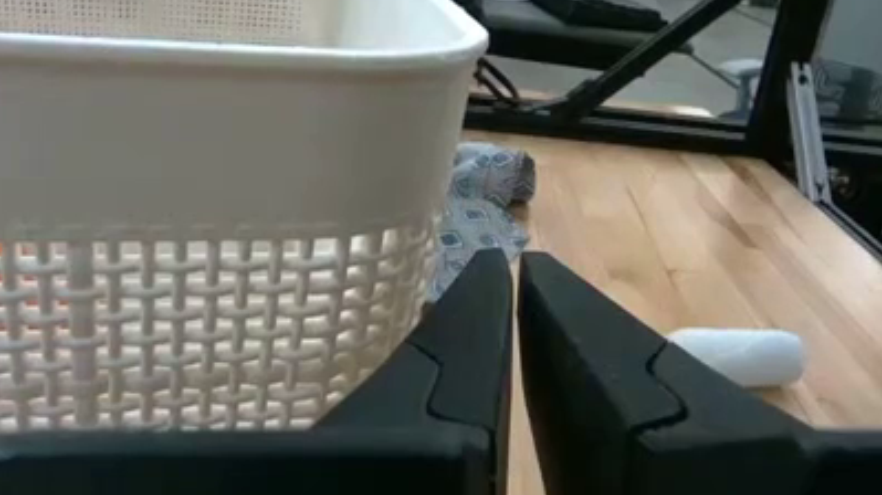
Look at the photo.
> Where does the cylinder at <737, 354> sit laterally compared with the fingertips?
That's 151 millimeters right.
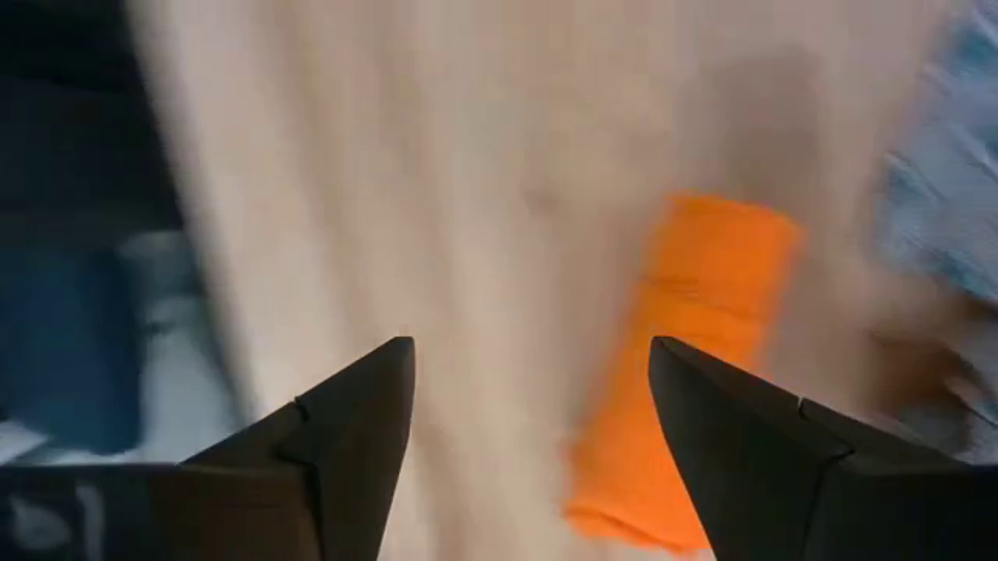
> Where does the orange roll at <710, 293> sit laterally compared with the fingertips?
That's 60 millimeters right.
